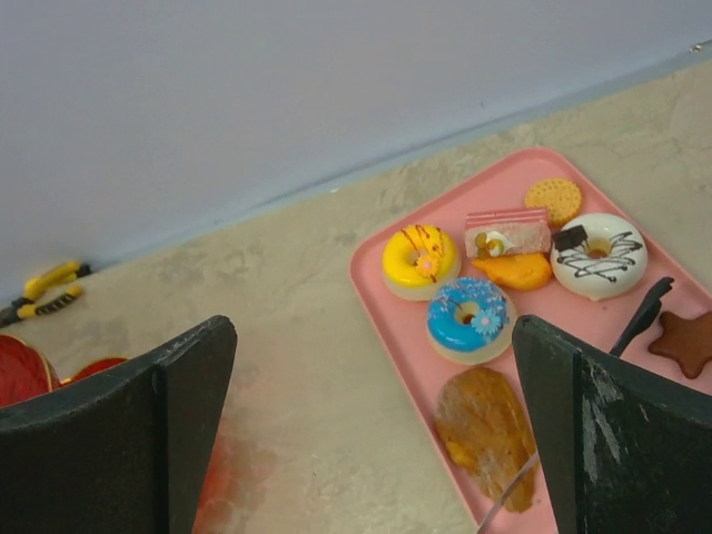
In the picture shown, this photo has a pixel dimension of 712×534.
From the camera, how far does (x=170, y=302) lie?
1.724ft

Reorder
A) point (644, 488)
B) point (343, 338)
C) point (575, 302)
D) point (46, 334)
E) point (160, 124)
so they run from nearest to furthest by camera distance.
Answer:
point (644, 488) → point (575, 302) → point (343, 338) → point (160, 124) → point (46, 334)

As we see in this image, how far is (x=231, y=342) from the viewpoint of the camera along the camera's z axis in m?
0.151

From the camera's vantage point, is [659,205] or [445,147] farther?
[445,147]

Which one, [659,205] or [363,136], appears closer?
[659,205]

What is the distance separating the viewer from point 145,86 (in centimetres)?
45.2

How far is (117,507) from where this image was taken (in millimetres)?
85

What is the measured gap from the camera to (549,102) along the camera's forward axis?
484 mm

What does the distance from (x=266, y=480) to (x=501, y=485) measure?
0.606 feet

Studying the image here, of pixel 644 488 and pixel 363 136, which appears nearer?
pixel 644 488

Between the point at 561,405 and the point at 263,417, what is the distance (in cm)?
34.3

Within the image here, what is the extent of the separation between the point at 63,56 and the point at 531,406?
47.2 cm

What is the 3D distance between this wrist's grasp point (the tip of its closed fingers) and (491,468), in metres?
0.220

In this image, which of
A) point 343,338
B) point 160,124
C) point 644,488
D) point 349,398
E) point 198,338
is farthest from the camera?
point 160,124

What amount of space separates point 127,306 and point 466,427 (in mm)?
401

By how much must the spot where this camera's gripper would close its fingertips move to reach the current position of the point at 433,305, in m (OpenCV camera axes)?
(0.055, 0.012, 0.224)

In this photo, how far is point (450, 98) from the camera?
490 mm

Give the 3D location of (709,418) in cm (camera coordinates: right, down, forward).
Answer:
(5.2, 2.2, 6.7)

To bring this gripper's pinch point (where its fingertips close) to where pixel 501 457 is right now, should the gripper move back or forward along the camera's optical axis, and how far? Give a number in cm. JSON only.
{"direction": "forward", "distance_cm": 16.4}

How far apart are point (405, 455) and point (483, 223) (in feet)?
0.625

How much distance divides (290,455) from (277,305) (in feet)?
0.469

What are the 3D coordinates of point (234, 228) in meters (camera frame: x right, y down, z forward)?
(-0.135, -0.043, 0.547)

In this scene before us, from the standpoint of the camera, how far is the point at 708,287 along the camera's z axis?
33.6 cm

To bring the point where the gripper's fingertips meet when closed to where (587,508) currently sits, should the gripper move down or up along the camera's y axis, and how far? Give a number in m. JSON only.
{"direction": "down", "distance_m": 0.033}

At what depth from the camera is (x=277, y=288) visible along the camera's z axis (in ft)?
1.580

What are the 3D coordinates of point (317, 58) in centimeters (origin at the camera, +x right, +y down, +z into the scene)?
(-3.4, -19.0, 44.5)

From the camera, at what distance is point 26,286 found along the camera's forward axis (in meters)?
0.642
